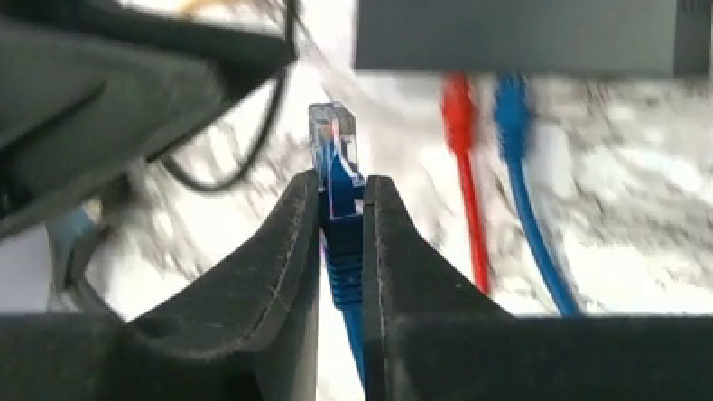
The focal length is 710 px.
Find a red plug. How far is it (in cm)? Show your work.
Position in the image: (455, 89)
Endpoints: (456, 74), (471, 261)
Size in pixels = √((471 - 456)² + (261 - 74)²) = 188 px
Actual size ≈ 8.2 cm
Depth = focal length × actual size / size in pixels = 710 × 8.2 / 188 = 31.0 cm
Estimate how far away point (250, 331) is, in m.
0.073
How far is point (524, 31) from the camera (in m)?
0.260
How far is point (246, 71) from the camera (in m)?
0.238
